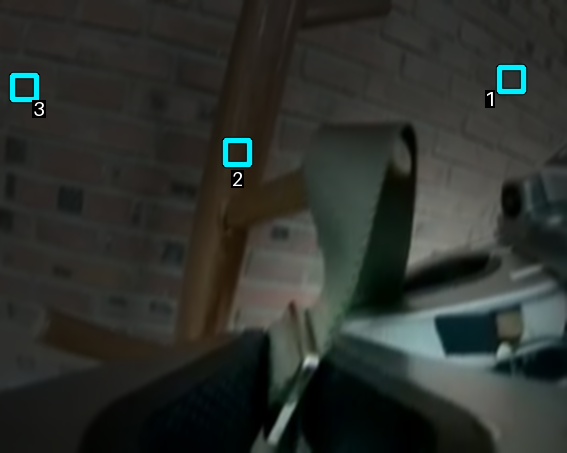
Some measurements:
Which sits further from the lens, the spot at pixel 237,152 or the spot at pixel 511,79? The spot at pixel 511,79.
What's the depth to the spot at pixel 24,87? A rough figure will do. 370 mm.
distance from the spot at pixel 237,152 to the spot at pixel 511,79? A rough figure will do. 739 mm.
